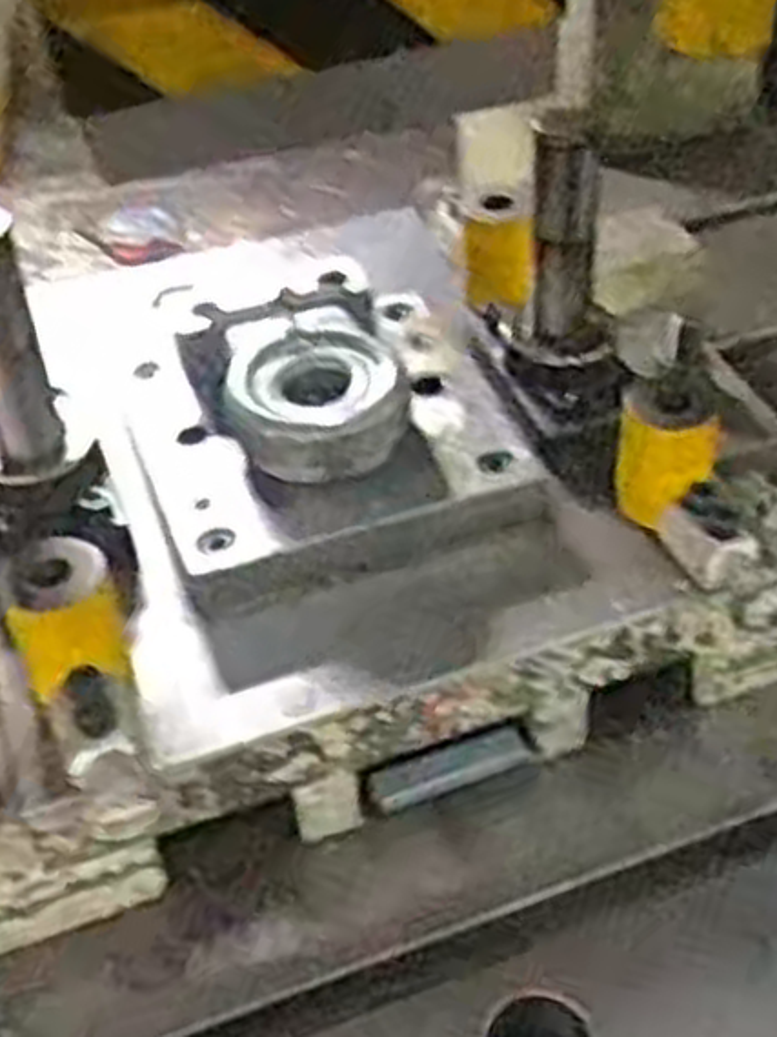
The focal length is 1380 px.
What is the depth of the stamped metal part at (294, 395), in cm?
79.2
